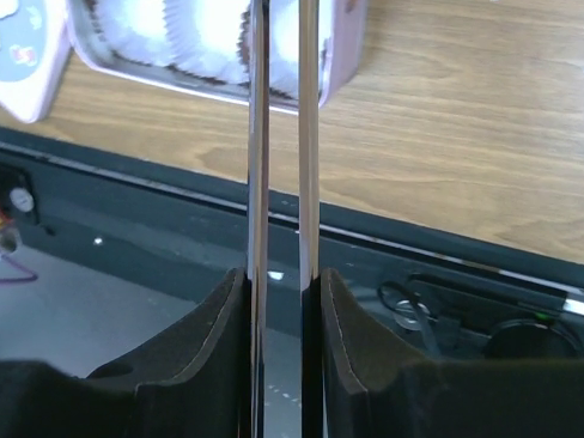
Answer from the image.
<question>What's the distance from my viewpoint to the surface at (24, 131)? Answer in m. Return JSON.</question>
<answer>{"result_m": 0.47}</answer>
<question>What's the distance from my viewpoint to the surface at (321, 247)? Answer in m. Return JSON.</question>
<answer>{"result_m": 0.39}</answer>
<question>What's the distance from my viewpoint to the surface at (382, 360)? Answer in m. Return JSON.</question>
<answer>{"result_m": 0.08}</answer>
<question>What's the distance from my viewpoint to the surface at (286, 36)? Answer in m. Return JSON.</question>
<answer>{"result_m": 0.30}</answer>
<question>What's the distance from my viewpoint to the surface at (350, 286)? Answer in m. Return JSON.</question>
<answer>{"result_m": 0.40}</answer>
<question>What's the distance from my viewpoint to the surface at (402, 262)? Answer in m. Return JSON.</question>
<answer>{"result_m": 0.37}</answer>
